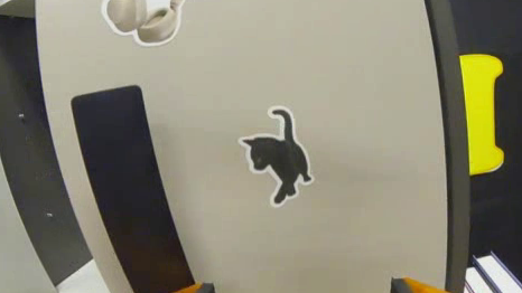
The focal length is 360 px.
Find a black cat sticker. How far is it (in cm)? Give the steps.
Pixel: (279, 154)
Edge pixels: (251, 168), (301, 146)
Span in the image = √((301 - 251)² + (168 - 146)²) = 55 px
Actual span ≈ 3.9 cm
Depth = focal length · actual span / span in the image = 360 · 3.9 / 55 = 25.5 cm
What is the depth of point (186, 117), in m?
0.235
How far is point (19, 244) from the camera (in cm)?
32.2
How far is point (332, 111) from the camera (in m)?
0.241
